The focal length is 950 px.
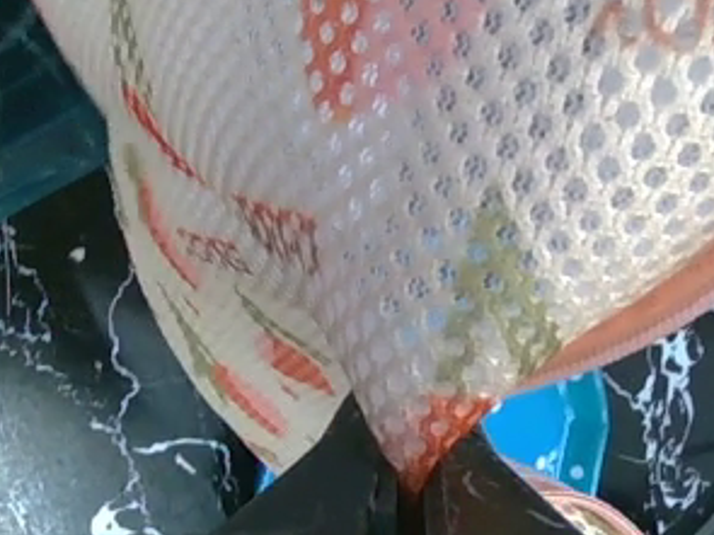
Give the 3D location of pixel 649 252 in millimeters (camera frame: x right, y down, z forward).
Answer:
(31, -2, 97)

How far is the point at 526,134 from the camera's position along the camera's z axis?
0.318 feet

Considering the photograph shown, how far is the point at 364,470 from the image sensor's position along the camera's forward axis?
0.322 ft

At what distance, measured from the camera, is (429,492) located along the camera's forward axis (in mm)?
95

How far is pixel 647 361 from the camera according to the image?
0.526 m

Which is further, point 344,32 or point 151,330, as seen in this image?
point 151,330

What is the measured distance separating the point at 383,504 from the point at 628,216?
3.8cm

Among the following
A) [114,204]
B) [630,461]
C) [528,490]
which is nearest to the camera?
[528,490]

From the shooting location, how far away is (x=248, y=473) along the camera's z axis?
37.8 cm

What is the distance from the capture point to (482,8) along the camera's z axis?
0.097 metres

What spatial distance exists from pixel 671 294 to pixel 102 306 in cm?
27.2

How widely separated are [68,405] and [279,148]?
0.800ft

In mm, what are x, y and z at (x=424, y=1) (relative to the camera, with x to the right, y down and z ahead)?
(7, -29, 102)

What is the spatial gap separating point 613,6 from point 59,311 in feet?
0.903

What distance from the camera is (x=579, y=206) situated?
0.096 metres

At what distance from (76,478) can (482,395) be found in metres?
0.268

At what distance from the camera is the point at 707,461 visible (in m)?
0.568

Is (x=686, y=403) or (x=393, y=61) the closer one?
(x=393, y=61)

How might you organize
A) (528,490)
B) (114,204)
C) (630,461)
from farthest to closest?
(630,461) → (114,204) → (528,490)

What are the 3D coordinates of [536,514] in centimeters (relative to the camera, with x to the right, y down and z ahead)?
(1.7, 2.3, 8.7)

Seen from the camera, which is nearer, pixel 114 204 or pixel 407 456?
pixel 407 456

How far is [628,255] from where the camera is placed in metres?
0.097
